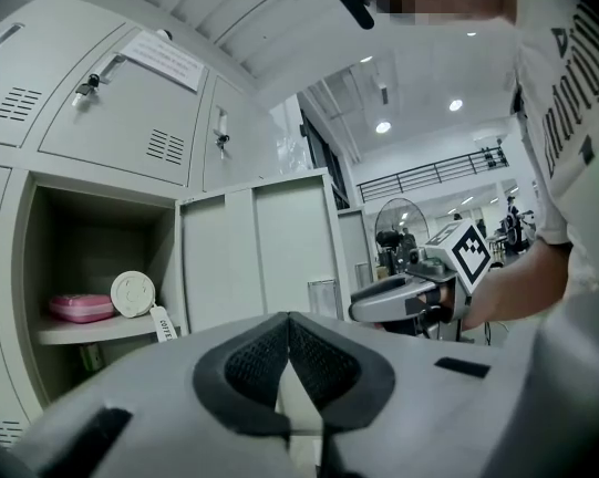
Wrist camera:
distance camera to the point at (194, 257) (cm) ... 24.4
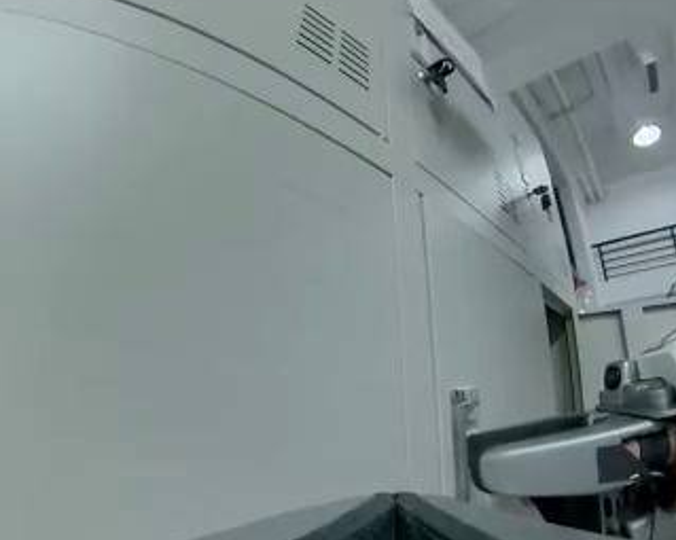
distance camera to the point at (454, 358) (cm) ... 21.3
